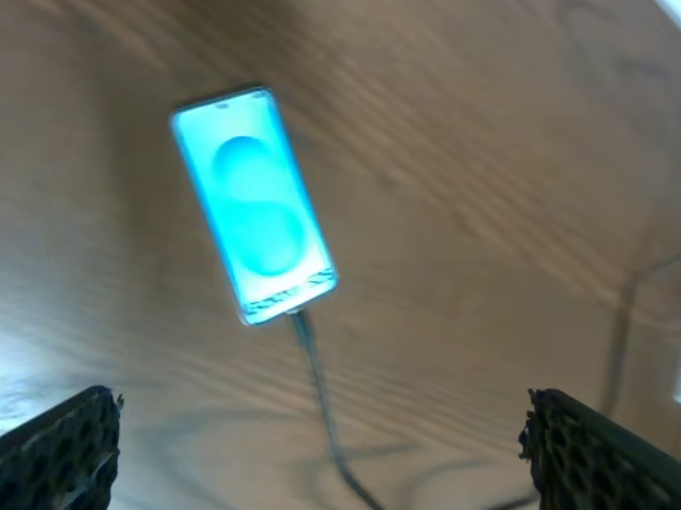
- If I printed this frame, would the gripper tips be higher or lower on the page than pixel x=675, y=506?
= higher
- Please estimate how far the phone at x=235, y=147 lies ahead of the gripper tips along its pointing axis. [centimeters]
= 22.8
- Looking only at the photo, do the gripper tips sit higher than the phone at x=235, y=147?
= no
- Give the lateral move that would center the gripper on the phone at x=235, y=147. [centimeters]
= left by 5.5
